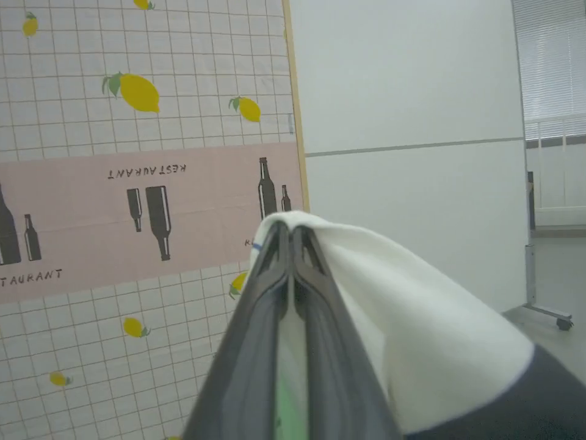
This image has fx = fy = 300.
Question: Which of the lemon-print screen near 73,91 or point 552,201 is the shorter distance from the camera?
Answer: the lemon-print screen near 73,91

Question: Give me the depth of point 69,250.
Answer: 62.0 cm

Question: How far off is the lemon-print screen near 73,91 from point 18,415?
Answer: 71.6 cm

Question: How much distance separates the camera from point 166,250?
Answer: 69.2 cm

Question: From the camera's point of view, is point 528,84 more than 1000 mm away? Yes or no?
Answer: yes

